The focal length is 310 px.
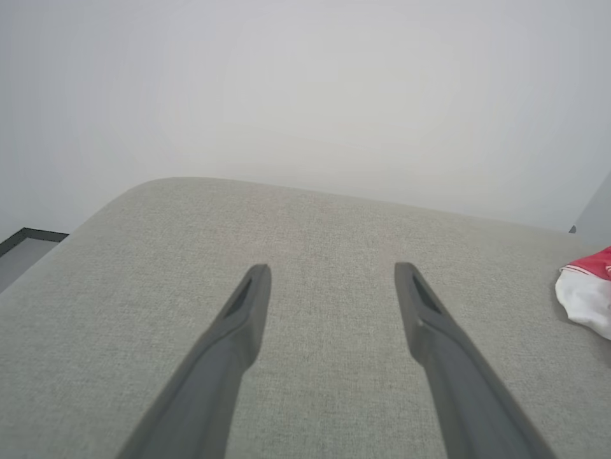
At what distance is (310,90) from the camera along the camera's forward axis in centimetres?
56.7

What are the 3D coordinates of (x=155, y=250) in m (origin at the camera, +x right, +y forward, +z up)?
(-0.153, 0.336, -0.021)

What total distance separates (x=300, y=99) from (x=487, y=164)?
39.4cm

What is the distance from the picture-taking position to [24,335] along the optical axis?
254 mm

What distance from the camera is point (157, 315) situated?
26.7 centimetres

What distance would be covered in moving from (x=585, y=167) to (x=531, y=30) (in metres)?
0.31

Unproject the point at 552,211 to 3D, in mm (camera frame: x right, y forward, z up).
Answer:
(550, 643, 40)

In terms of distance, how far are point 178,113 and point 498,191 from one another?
677 millimetres

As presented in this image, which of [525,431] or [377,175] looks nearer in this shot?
[525,431]

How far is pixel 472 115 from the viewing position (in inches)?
21.49

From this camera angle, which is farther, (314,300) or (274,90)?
(274,90)

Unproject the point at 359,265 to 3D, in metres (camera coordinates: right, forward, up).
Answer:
(0.056, 0.321, -0.037)

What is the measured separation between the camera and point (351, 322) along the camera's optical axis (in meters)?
0.26

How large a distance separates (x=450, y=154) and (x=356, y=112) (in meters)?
0.21

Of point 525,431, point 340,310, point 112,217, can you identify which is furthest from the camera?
point 112,217

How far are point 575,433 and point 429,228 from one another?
0.803ft

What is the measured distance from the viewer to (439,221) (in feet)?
1.34

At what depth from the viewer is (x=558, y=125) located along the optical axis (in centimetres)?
53.8

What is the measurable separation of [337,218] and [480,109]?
37.6 cm

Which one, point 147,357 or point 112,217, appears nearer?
point 147,357

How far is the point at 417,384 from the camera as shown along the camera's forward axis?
0.22 metres

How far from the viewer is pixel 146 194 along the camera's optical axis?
0.44 metres

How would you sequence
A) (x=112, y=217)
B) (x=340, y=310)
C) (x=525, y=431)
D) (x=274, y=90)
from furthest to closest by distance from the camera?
(x=274, y=90) → (x=112, y=217) → (x=340, y=310) → (x=525, y=431)
